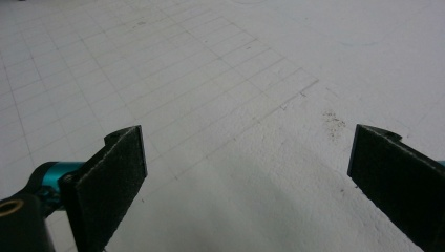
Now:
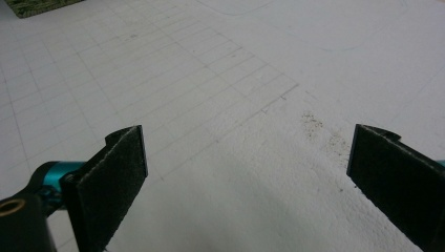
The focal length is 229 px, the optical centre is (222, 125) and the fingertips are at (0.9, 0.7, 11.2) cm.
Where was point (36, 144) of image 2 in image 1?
[39, 137]
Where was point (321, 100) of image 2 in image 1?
[343, 97]
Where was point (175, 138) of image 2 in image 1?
[189, 134]
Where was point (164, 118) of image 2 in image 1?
[176, 112]
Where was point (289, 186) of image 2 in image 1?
[312, 189]
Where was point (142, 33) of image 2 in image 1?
[150, 20]
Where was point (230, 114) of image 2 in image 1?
[246, 110]
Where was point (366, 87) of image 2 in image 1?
[390, 85]
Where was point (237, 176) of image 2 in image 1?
[257, 178]
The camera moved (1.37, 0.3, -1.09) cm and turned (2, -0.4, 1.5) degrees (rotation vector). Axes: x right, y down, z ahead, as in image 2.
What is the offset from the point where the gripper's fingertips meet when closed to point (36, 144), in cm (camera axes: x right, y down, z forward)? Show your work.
Same point in image 1: (39, 137)
Lens distortion: small
Without the rotation = (39, 137) rotated by (-2, 0.4, -1.5) degrees = (42, 150)
Disparity in x = 42 - 36 = 6 px, too small to triangulate
Depth by eye: about 17.7 cm
Right of the camera = (x - centre x) * depth / focal length = (36 - 222) * 17.7 / 229 = -14.4 cm
Down from the camera = (y - centre y) * depth / focal length = (144 - 125) * 17.7 / 229 = 1.5 cm
From the fingertips = (right, down, depth) - fingertips = (-14.4, 1.5, 17.7) - (0.9, 0.7, 11.2) = (-15.3, 0.8, 6.5) cm
Would the fingertips close on that exact spot? no
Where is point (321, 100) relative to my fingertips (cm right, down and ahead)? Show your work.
Same point in image 1: (343, 97)
Lens distortion: small
Without the rotation = (343, 97) rotated by (-2, 0.4, -1.5) degrees = (344, 102)
Disparity in x = 344 - 321 = 23 px
Pixels from centre = 344 - 222 = 122 px
Depth = (focal length * move right - pixels from centre * move ahead) / disparity = (229 * 1.37 - 122 * (-1.09)) / 23 = (313.73 - (-132.98)) / 23 = 446.71 / 23 = 19.4 cm
Right of the camera = (x - centre x) * depth / focal length = (321 - 222) * 19.4 / 229 = 8.4 cm
Down from the camera = (y - centre y) * depth / focal length = (100 - 125) * 19.4 / 229 = -2.1 cm
From the fingertips = (right, down, depth) - fingertips = (8.4, -2.1, 19.4) - (0.9, 0.7, 11.2) = (7.5, -2.8, 8.2) cm
Would the fingertips close on that exact spot? no
